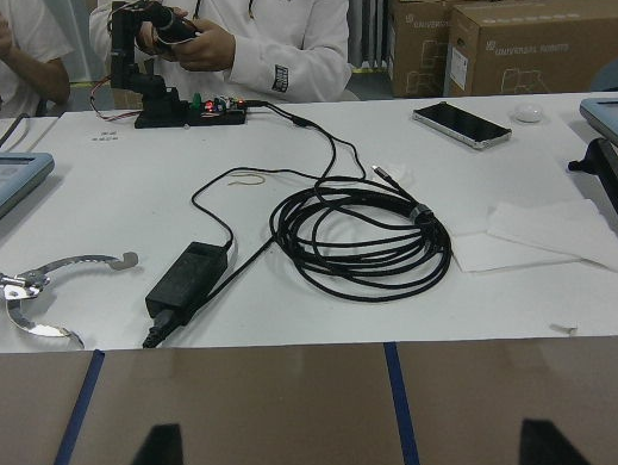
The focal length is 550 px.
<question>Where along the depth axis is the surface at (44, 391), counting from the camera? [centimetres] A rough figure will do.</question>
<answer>Looks like 42 cm.</answer>
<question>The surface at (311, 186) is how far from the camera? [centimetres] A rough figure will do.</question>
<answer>That's 81 cm.</answer>
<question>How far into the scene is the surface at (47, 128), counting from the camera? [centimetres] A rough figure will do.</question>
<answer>Somewhere near 100 cm.</answer>
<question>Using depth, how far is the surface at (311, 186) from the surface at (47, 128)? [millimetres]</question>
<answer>532 mm</answer>
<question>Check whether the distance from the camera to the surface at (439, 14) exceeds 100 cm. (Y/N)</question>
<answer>Y</answer>
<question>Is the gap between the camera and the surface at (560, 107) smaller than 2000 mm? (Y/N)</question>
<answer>Y</answer>
